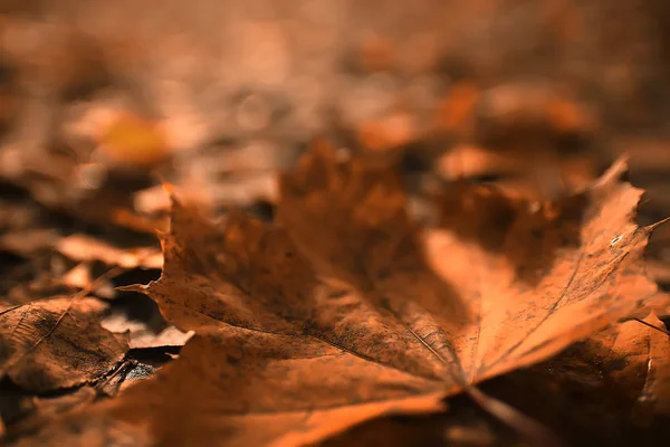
Input: The dry leaf fragment @ (371, 302) — depth (mm)? No need to be exact. Don't use digits.
Output: One hundred sixty-seven millimetres.
